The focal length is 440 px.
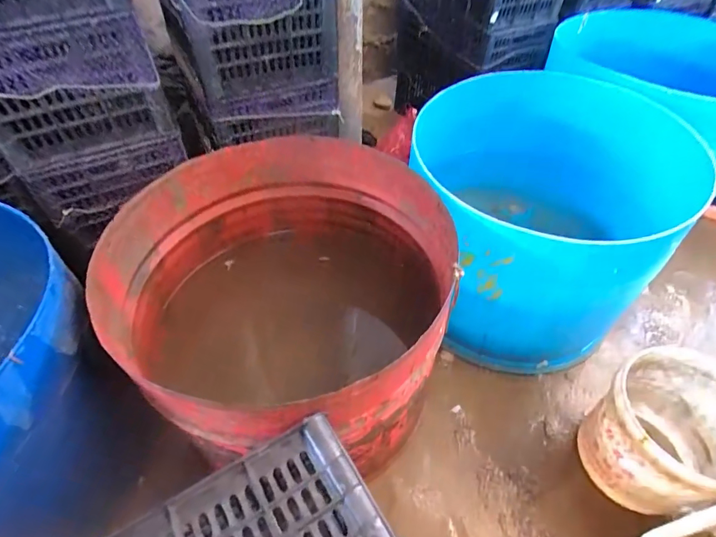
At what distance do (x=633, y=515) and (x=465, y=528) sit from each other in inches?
12.54

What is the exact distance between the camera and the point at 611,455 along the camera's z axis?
0.775 m

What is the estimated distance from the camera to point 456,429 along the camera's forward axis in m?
0.932

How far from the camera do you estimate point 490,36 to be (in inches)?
49.08

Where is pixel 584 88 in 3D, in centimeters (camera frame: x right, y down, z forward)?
(54.3, -43.1, 104.1)

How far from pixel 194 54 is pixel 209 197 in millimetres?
280

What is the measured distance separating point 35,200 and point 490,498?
41.84 inches

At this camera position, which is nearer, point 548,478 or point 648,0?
point 548,478

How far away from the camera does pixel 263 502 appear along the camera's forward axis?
0.461 m

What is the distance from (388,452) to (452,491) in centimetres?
14.0

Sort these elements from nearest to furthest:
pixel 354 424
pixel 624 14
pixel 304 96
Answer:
pixel 354 424 < pixel 304 96 < pixel 624 14

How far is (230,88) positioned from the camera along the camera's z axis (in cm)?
89.5

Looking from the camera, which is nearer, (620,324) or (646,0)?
(620,324)

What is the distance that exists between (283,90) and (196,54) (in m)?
0.180

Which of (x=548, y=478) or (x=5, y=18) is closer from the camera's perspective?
(x=5, y=18)

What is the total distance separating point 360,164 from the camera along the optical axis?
89.6 cm

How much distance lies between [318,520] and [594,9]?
1534 mm

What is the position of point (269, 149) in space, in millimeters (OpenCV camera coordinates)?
(-184, -248, 910)

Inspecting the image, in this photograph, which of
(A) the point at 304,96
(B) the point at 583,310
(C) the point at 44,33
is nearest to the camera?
(C) the point at 44,33

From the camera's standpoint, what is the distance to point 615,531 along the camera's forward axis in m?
0.788

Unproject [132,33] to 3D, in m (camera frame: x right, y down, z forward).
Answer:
(-0.381, -0.397, 0.737)

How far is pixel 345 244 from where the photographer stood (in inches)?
41.92

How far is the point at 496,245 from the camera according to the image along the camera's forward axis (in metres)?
0.731
